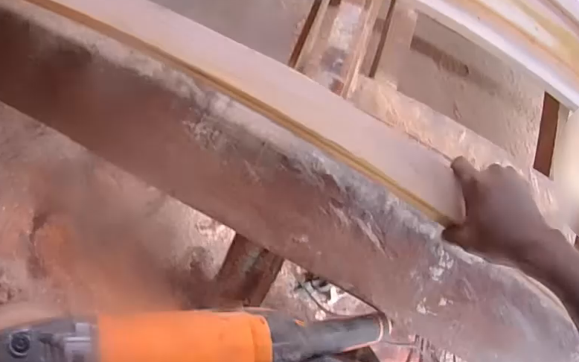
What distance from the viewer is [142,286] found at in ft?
4.267

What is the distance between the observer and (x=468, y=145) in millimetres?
657

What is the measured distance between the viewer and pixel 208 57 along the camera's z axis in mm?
543

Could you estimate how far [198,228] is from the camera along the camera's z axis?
1.361 meters

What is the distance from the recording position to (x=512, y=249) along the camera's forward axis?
1.344 feet

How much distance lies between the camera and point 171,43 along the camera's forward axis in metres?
0.539

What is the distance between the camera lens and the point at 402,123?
0.632 metres

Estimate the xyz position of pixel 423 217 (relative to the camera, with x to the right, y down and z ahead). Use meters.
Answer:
(0.181, 0.045, 0.590)

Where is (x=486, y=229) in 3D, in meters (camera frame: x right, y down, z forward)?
(0.199, 0.044, 0.422)

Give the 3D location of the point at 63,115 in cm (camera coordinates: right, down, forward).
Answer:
(-29.1, -8.9, 54.2)

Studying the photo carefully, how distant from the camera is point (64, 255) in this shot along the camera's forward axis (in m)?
1.271

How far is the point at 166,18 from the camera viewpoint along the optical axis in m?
0.544
